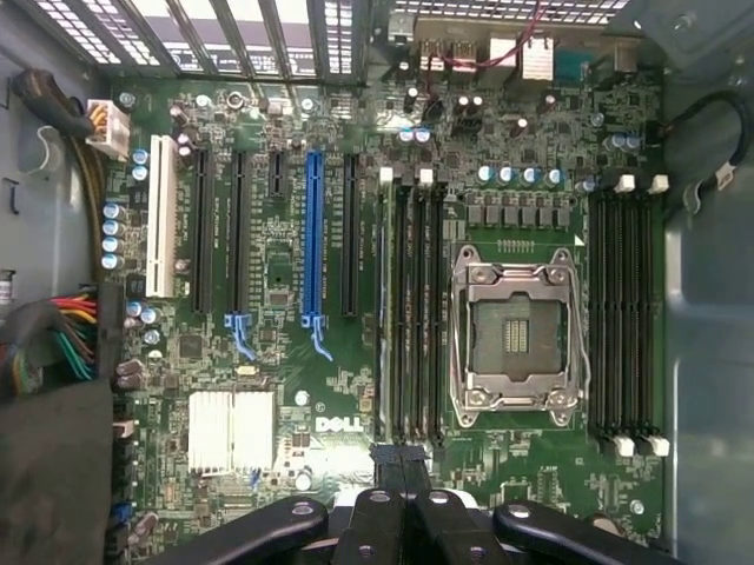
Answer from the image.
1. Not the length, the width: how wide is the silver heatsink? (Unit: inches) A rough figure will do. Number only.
2
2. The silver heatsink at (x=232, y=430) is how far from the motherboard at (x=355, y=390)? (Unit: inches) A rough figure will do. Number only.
3
